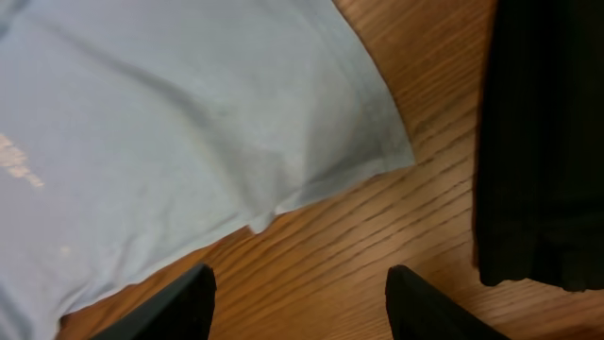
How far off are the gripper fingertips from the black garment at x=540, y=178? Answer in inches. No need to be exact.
6 in

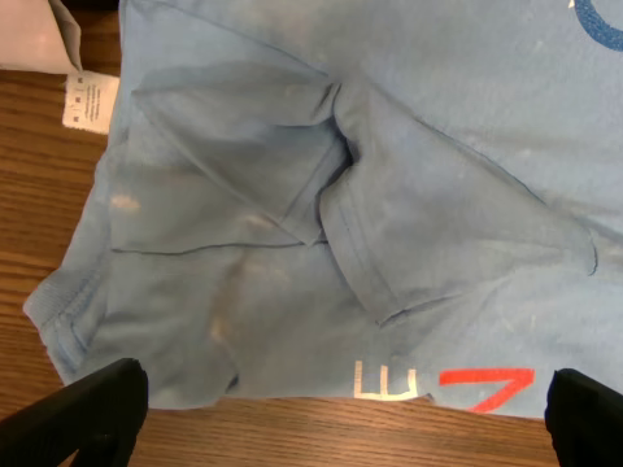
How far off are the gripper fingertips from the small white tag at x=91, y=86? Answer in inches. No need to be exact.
7 in

